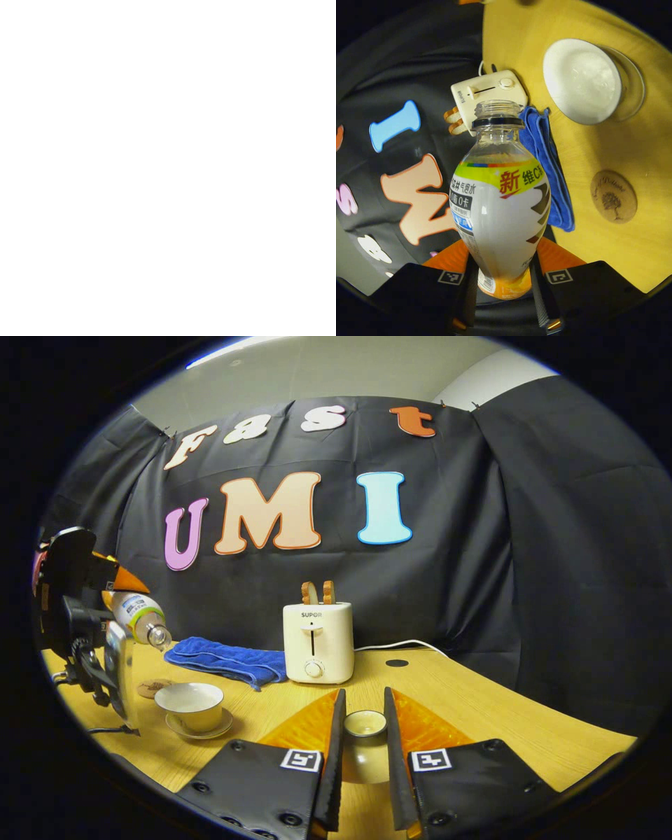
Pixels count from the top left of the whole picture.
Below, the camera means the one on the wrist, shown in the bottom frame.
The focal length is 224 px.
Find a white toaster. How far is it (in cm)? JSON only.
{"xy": [317, 642], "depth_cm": 40.2}
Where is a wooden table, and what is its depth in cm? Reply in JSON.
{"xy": [479, 717], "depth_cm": 23.7}
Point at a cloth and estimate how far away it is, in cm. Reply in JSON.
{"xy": [227, 662], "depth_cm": 41.3}
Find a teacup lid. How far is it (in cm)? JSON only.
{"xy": [365, 749], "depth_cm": 9.5}
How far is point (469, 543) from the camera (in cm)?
64.5
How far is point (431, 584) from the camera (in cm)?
66.2
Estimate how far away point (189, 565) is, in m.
0.656
